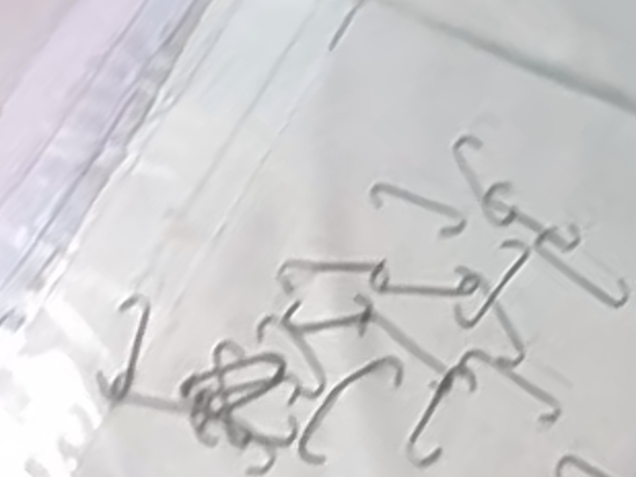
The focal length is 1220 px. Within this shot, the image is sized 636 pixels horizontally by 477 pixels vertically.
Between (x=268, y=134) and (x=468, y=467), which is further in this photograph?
(x=268, y=134)

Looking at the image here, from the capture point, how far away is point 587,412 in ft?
1.513

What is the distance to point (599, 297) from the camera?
48.1cm

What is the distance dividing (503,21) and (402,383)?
6.68 inches

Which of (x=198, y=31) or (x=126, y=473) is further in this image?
(x=198, y=31)

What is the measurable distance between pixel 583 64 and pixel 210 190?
0.550ft

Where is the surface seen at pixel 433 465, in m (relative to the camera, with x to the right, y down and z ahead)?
(0.043, 0.085, 0.455)

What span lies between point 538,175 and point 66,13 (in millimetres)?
213

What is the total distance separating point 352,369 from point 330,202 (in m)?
0.070

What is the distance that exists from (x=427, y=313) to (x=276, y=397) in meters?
0.068

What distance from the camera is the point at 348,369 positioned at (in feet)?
1.536

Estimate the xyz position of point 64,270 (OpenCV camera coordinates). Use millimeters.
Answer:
(-100, 13, 485)

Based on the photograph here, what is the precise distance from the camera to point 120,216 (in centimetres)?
49.5

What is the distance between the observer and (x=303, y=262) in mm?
484

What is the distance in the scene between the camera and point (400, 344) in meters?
0.472

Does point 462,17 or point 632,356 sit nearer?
point 632,356

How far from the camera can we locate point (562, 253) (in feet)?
1.600

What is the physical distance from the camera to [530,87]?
20.40 inches

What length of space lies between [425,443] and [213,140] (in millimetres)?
151

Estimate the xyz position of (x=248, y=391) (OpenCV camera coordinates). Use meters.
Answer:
(-0.027, 0.058, 0.465)

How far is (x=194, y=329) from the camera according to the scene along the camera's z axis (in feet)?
1.557
